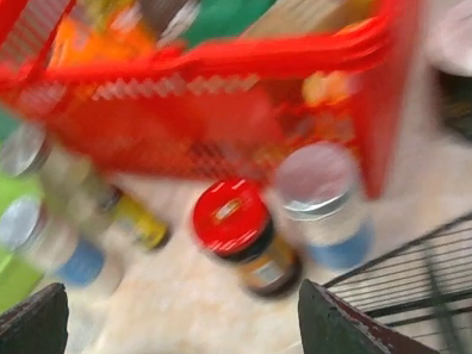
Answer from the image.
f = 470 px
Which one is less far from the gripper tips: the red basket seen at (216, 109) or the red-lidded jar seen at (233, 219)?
the red-lidded jar
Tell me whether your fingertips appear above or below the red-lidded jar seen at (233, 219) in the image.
below
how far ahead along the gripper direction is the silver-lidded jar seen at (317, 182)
157 millimetres
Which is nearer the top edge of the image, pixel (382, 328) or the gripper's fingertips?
the gripper's fingertips
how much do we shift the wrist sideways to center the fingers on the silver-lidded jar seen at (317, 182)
right by 90 millimetres
